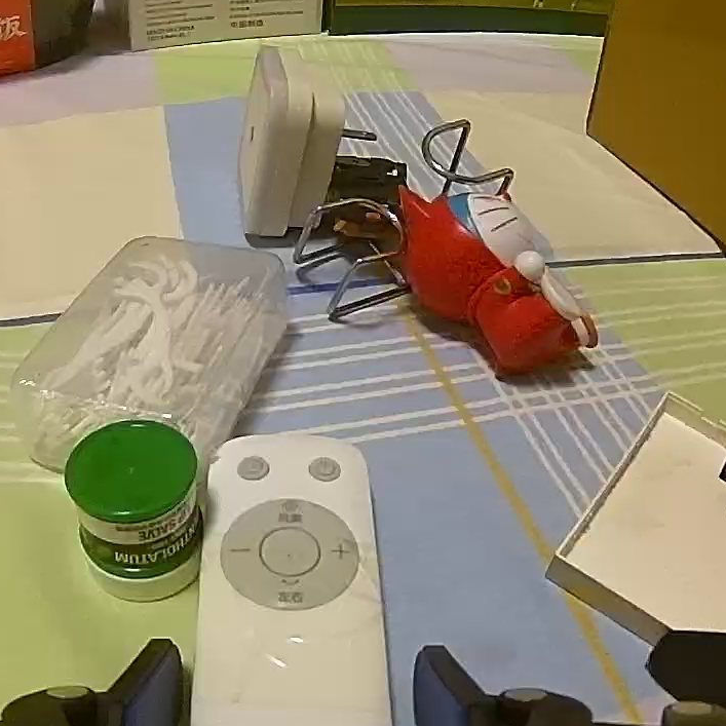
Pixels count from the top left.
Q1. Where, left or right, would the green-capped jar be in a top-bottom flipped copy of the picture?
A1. left

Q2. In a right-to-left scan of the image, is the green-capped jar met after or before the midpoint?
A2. after

